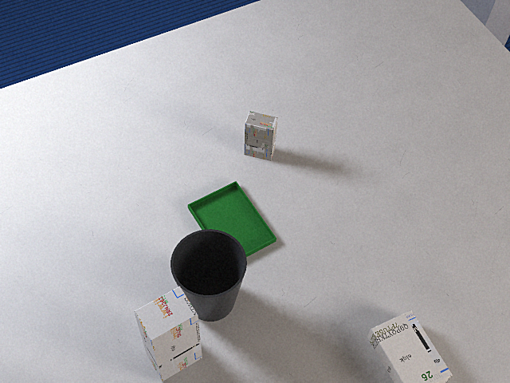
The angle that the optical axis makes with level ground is 57°.
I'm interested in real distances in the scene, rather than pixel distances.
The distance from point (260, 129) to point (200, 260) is 21.0 cm.
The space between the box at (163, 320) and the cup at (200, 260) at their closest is 1.0 cm.
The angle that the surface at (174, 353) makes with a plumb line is 0°.
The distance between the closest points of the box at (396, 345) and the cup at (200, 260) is 17.0 cm.
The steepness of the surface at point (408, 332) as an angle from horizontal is 0°.
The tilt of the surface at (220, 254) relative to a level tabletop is 82°.
